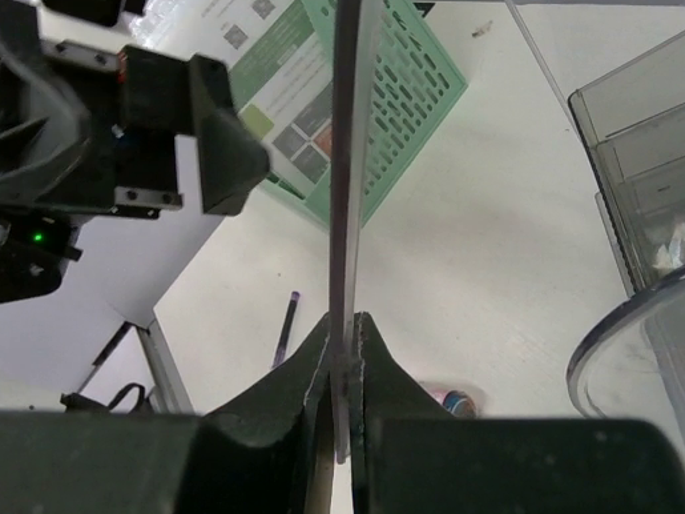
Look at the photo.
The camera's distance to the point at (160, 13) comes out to 57cm.
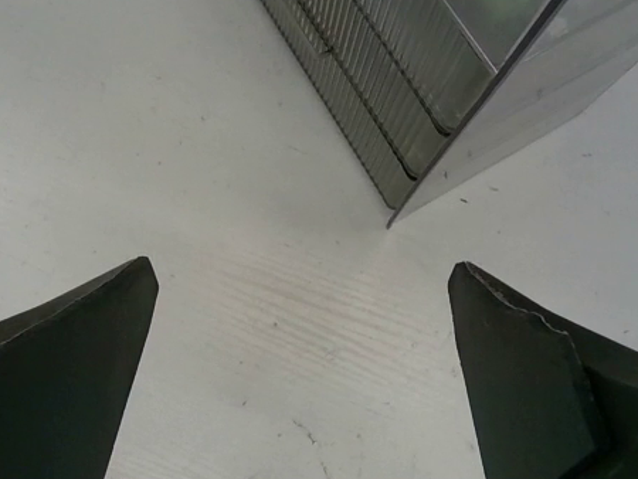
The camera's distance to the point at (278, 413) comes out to 29cm.
